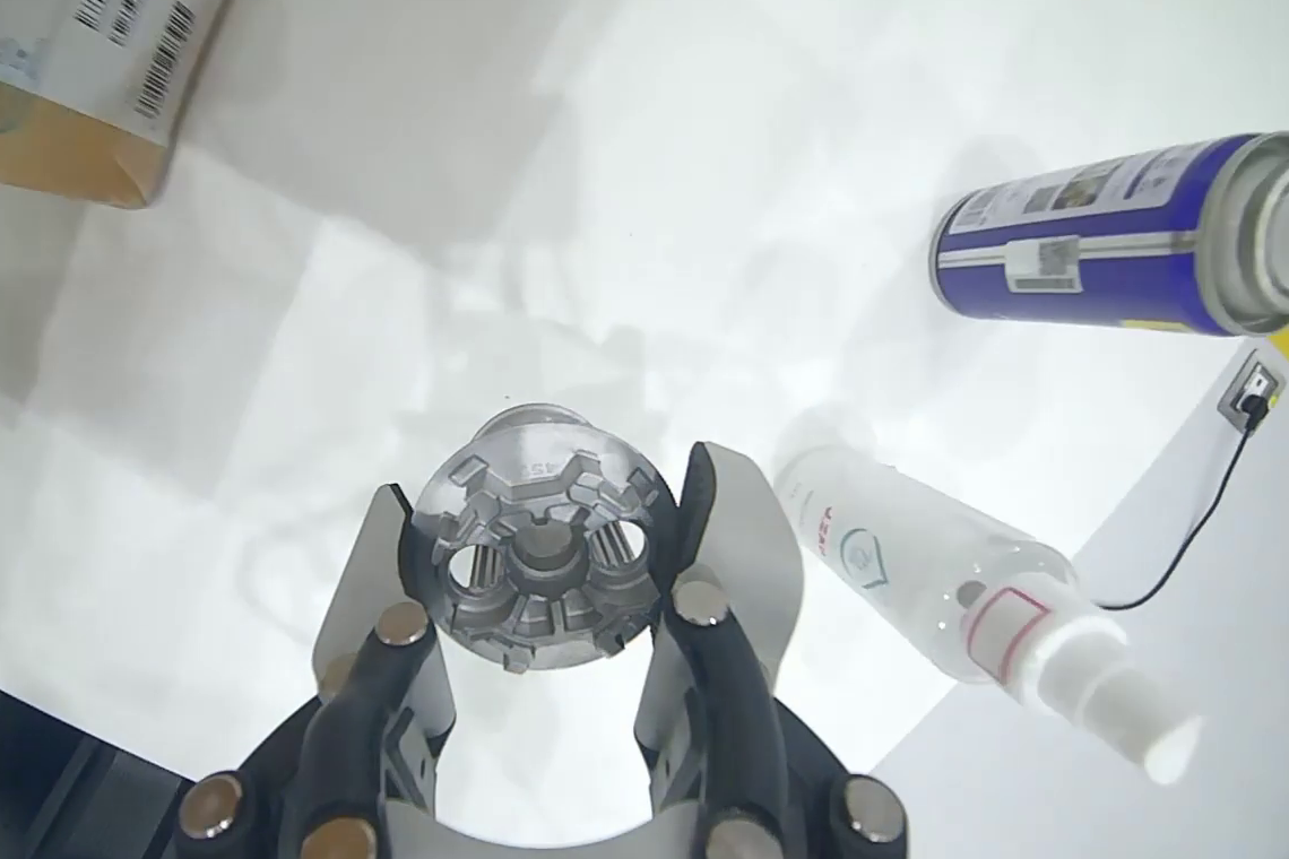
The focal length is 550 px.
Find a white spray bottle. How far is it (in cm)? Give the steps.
Location: (934, 589)
Edge pixels: (953, 678), (1027, 535)
Size in pixels = √((1027 − 953)² + (678 − 535)²) = 161 px
Real size ≈ 3.8 cm
Distance from the camera = focal length × real size / size in pixels = 550 × 3.8 / 161 = 13.0 cm
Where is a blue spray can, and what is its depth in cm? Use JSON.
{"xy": [1115, 233], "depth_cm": 11.8}
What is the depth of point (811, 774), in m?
0.072
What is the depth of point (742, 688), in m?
0.072
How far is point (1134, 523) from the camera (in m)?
0.866
